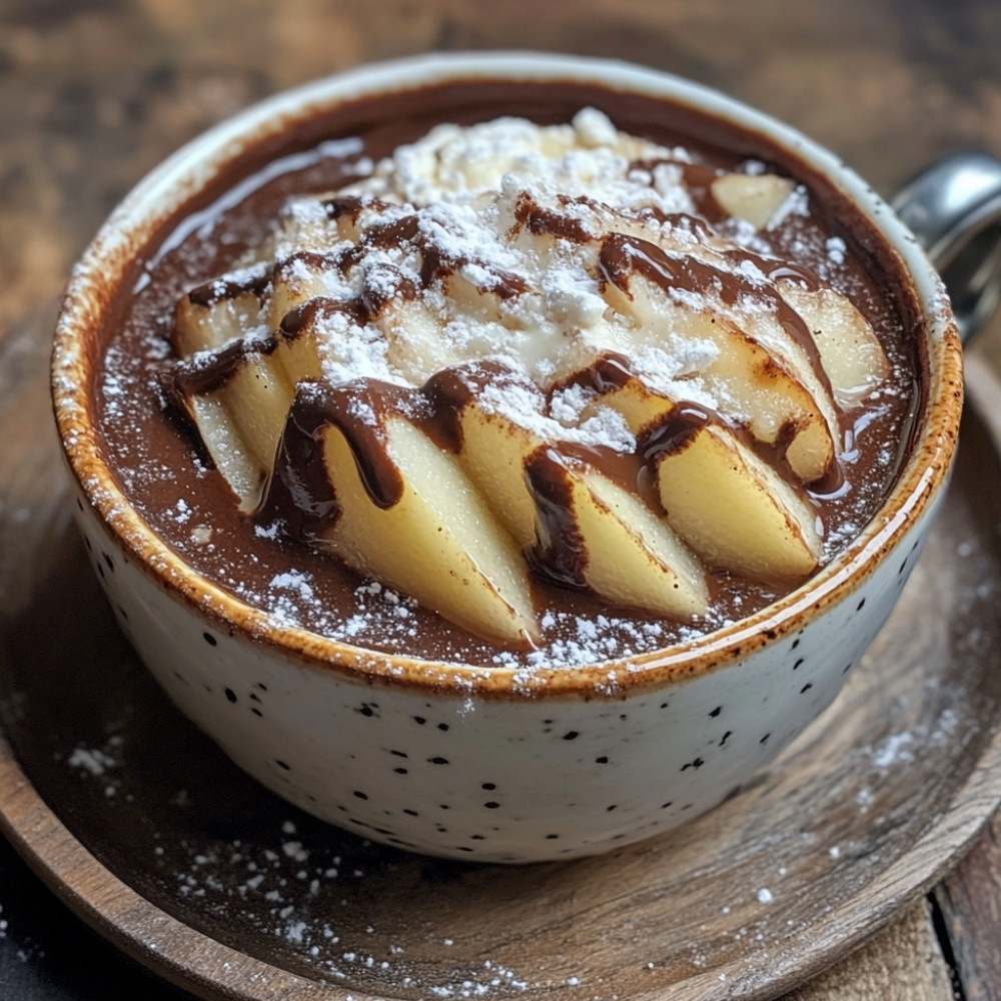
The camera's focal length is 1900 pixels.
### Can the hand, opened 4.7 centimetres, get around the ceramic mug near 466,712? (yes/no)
no

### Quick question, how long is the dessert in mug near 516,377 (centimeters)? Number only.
10.6

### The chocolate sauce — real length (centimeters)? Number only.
11.0

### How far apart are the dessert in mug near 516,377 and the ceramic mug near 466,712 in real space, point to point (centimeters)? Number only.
4.5

